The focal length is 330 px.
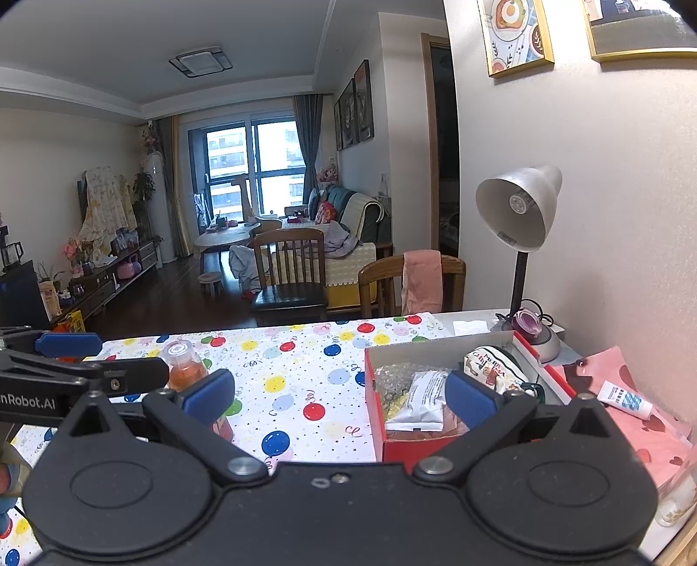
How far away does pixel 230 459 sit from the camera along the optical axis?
6.2cm

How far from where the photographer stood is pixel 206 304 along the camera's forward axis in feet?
9.57

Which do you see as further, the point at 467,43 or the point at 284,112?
the point at 284,112

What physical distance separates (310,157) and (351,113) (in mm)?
1720

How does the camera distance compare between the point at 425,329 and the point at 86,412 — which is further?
the point at 425,329

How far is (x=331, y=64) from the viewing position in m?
2.77

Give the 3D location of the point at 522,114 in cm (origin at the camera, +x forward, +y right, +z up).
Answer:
(69.5, 50.1, 50.5)

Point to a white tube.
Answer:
(623, 399)

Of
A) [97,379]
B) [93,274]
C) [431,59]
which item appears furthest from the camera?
[93,274]

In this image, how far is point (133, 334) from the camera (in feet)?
7.82

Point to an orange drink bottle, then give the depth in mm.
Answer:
(183,368), 379 mm

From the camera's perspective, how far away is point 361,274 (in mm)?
1169

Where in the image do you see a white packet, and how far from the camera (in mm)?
(421, 399), 372 mm

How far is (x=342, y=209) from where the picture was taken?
296.8 cm

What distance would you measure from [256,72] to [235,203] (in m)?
2.10

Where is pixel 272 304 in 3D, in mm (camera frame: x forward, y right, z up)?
(1747, -381, -42)

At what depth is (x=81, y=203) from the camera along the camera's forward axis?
263.8 cm

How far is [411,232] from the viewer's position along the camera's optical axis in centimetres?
221.9

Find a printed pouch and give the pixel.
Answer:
(490, 364)

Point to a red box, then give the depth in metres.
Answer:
(418,446), 0.320 metres

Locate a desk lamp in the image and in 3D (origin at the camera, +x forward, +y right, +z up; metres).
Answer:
(519, 227), at (0.474, 0.293, 0.116)

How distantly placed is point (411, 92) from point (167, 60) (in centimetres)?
256.4

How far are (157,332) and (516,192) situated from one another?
2.71m
